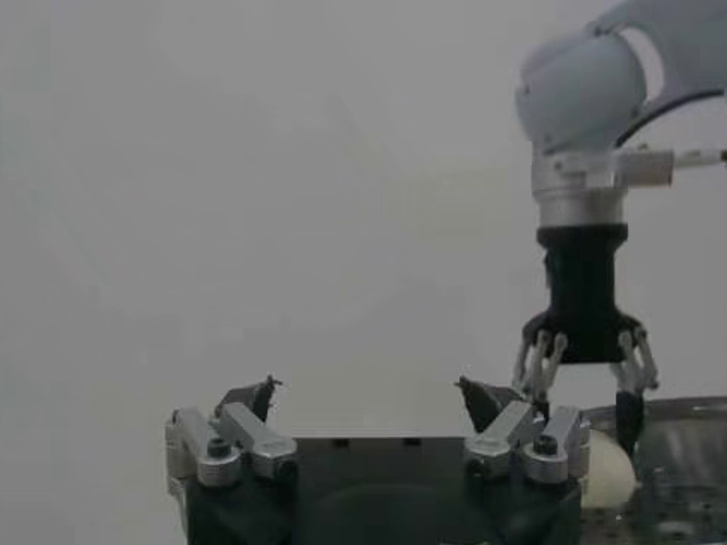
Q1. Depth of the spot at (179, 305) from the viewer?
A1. 54.4 cm

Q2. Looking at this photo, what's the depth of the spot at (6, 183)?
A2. 52.0 cm

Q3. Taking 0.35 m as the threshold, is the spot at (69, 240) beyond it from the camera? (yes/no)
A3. yes

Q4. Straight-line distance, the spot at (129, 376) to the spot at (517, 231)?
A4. 50.1 cm

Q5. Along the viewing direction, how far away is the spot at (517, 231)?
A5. 64.5 cm

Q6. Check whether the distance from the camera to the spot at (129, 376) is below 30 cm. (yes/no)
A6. no

